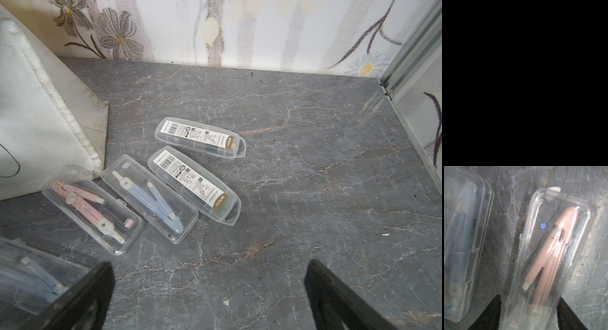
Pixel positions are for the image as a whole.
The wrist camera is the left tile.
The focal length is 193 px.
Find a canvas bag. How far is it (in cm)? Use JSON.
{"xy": [17, 97], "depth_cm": 19.8}
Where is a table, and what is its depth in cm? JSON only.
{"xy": [314, 206], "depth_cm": 25.2}
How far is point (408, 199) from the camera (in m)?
0.26
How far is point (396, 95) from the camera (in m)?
0.39
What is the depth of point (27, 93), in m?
0.20
